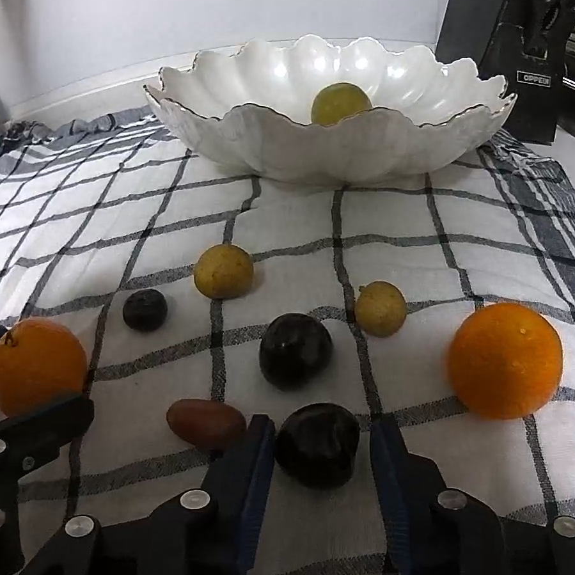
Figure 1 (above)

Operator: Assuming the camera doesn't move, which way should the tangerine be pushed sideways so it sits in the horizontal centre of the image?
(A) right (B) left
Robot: (B) left
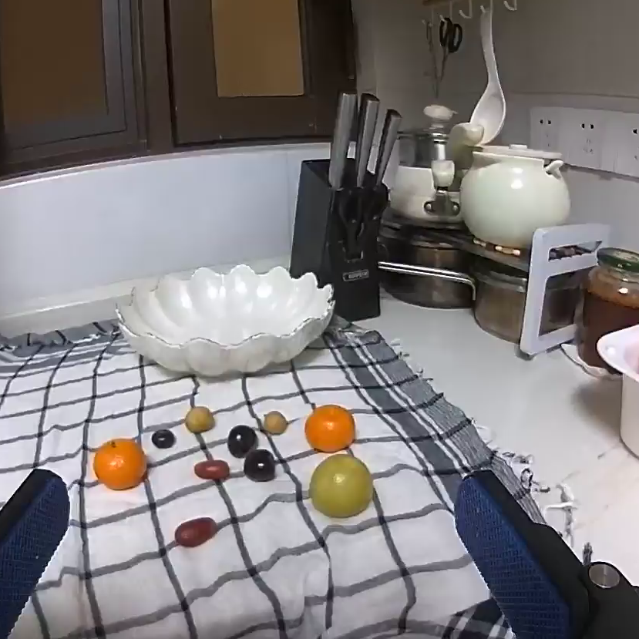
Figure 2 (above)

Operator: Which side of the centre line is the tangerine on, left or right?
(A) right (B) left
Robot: (B) left
